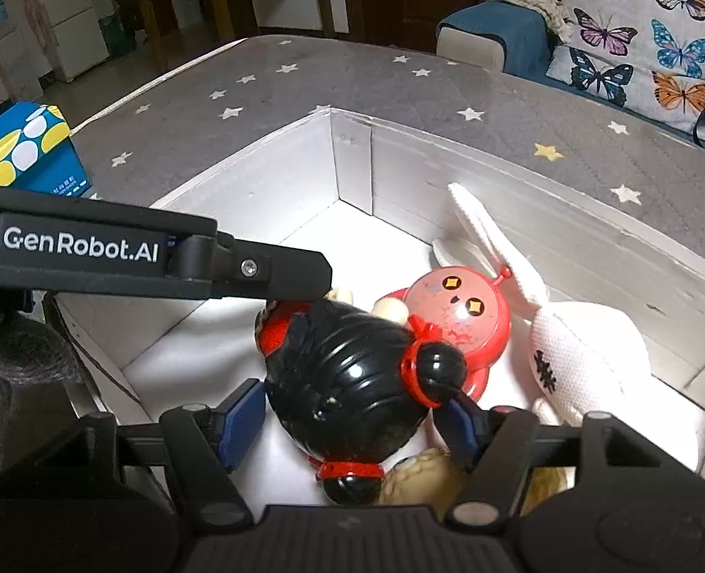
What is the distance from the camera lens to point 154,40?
2098 millimetres

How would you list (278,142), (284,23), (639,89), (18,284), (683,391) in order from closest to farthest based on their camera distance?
(18,284), (683,391), (278,142), (639,89), (284,23)

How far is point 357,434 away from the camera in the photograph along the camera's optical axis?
0.115 meters

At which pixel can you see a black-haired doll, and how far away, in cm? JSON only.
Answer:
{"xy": [349, 387], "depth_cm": 11.5}

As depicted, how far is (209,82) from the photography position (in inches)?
19.29

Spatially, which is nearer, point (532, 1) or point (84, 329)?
point (84, 329)

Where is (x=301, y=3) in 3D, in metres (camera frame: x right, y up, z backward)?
(-0.305, 1.712, -2.198)

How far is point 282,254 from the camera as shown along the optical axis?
140 millimetres

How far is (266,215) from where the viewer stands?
24.6 cm

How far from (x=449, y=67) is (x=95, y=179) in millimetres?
402

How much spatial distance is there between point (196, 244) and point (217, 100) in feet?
1.391

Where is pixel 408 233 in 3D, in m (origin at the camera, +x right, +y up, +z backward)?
(0.033, 0.032, -0.256)

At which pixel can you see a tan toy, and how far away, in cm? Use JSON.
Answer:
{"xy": [421, 480], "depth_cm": 12.4}

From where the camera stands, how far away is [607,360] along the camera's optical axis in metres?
0.140

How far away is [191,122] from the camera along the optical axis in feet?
1.347

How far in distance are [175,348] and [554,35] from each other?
56.75 inches

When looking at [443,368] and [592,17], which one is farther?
[592,17]

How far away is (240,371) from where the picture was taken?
0.681 feet

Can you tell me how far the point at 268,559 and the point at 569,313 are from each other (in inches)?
5.91
